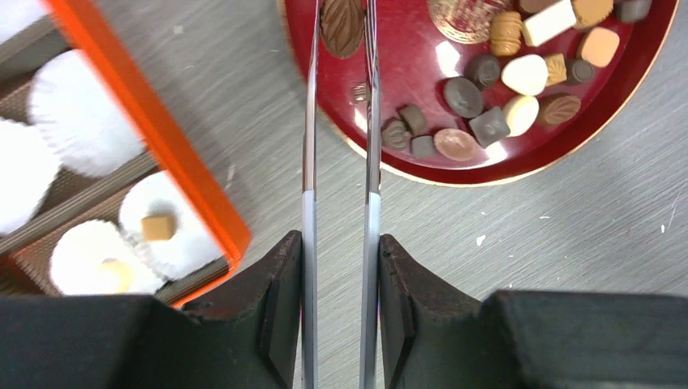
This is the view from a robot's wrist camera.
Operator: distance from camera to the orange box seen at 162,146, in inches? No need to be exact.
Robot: 10
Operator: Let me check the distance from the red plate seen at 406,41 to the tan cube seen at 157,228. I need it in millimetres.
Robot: 260
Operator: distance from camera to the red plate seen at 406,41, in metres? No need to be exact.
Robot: 0.28
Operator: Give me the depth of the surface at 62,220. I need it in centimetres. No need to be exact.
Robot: 28
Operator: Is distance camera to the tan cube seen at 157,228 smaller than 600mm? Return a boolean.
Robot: true
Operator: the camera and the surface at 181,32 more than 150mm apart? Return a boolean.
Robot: true
